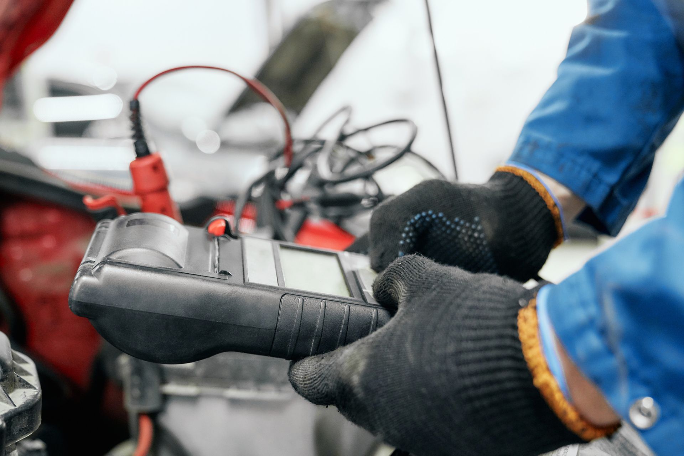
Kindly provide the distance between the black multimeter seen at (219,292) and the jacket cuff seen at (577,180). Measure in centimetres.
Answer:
27.5 cm
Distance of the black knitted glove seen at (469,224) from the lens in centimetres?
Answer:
42.4 cm
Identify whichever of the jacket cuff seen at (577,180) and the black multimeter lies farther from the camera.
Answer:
The jacket cuff
